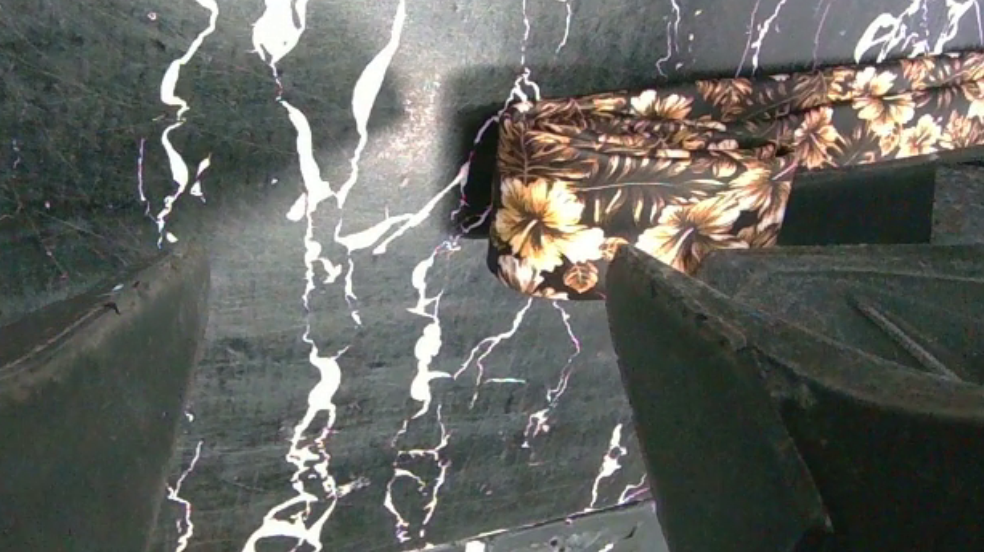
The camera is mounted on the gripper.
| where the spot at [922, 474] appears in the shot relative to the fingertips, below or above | Below. |
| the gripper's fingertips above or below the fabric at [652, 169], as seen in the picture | Below. |
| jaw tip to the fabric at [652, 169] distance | 68 millimetres. |
